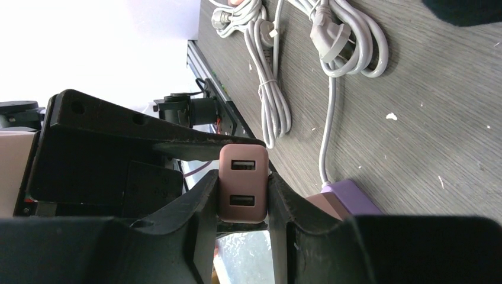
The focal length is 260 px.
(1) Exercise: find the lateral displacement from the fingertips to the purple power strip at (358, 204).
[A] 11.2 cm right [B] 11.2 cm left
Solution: A
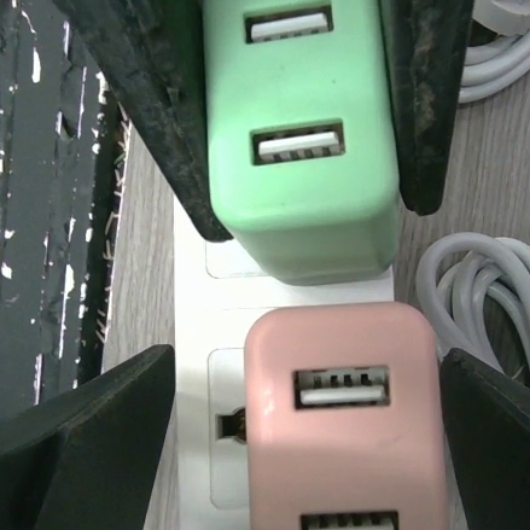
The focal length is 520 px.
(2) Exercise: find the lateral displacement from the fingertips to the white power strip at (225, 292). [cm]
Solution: 1.6 cm left.
